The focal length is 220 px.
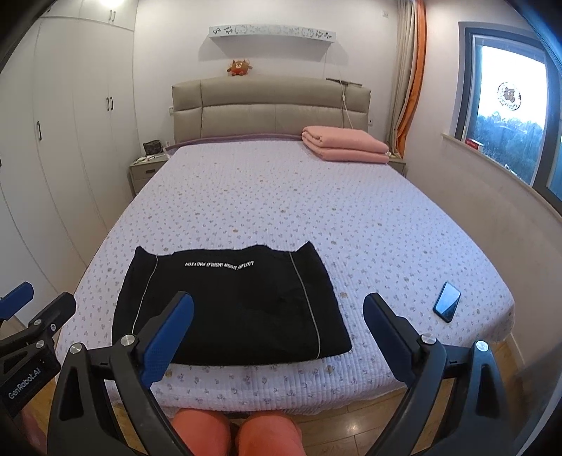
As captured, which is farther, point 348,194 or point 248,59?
point 248,59

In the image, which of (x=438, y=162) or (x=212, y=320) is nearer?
(x=212, y=320)

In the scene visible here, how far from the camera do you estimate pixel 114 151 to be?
5.016ft

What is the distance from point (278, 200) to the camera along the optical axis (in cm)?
101.2

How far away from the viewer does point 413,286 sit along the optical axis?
627mm

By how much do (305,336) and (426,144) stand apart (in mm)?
2294

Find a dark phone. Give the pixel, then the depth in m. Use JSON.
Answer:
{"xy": [447, 301], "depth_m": 0.563}

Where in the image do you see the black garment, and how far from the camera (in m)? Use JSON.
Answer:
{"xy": [228, 301], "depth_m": 0.536}

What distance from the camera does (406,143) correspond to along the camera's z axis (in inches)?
83.75

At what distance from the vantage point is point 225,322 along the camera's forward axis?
0.482m

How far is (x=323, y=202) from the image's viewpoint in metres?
1.017

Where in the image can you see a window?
(509, 105)

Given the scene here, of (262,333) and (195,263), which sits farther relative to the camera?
(195,263)

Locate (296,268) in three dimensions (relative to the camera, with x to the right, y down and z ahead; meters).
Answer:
(0.047, 0.099, 0.647)

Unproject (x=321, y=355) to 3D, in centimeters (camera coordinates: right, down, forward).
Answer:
(9.2, 27.2, 43.4)

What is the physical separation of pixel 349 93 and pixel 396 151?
90.9 cm

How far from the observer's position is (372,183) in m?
1.270

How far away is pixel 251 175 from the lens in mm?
1229

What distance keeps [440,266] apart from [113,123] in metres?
2.618

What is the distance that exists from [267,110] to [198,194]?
1250mm
